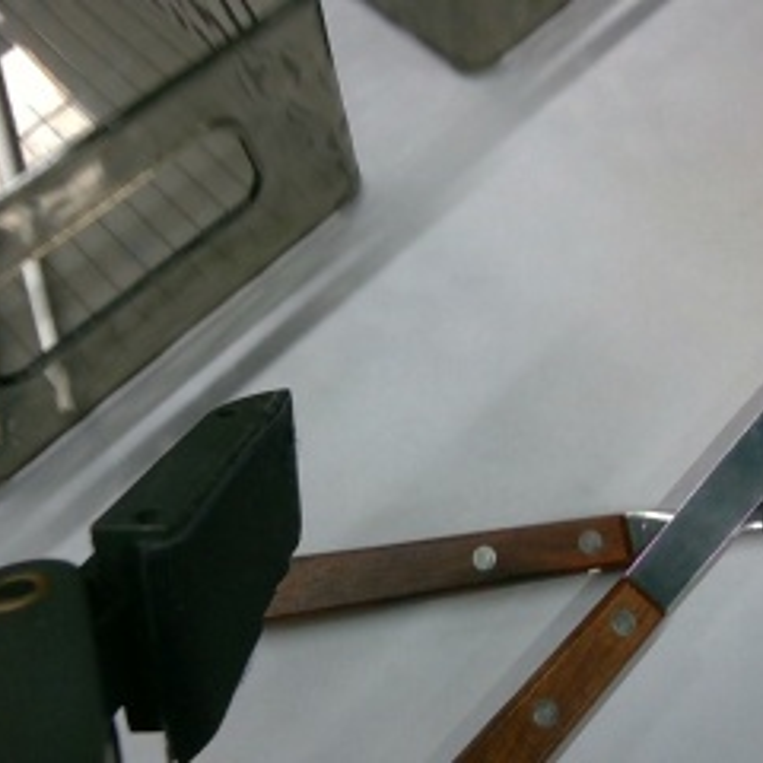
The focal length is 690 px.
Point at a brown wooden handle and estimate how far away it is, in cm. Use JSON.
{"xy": [364, 577], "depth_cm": 17.1}
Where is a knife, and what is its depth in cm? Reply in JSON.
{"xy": [716, 494], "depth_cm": 17.9}
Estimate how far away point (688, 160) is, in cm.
22.7
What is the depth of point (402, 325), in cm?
20.6
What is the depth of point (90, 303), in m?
0.207
